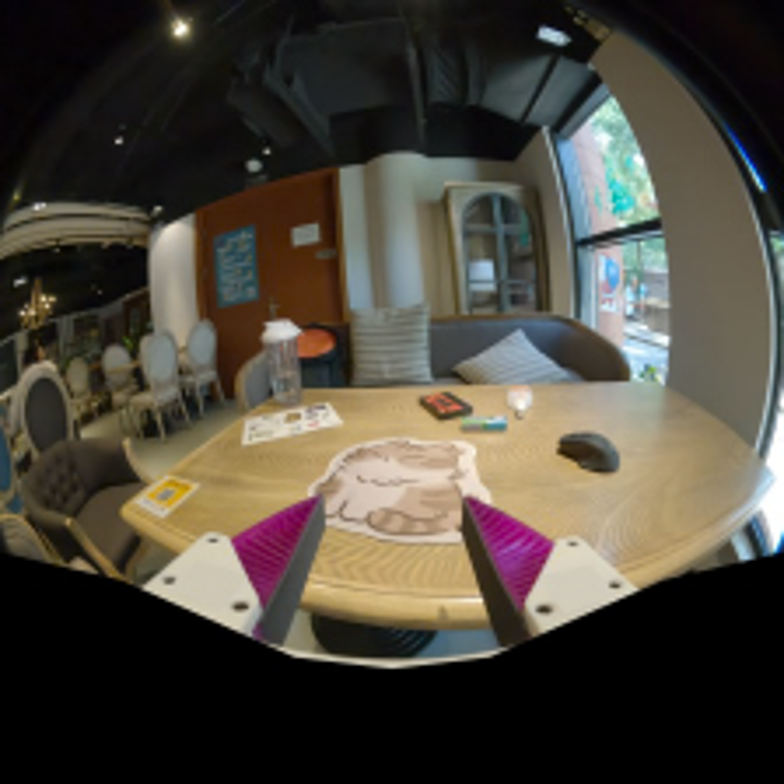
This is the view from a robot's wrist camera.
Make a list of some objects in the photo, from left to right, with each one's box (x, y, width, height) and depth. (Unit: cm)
- white dining chair: [130, 332, 59, 109]; 215.9 cm
- yellow card: [136, 476, 64, 42]; 36.3 cm
- white dining chair: [182, 318, 42, 98]; 271.7 cm
- white printed paper: [242, 402, 101, 42]; 64.3 cm
- clear plastic bottle: [262, 318, 39, 88]; 68.8 cm
- white printed paper: [290, 224, 32, 24]; 271.6 cm
- striped cushion: [350, 304, 84, 81]; 157.5 cm
- red and black box: [420, 392, 52, 28]; 63.8 cm
- glass door cabinet: [444, 182, 106, 133]; 221.5 cm
- striped cushion: [452, 329, 122, 56]; 139.5 cm
- black computer mouse: [556, 430, 64, 42]; 37.6 cm

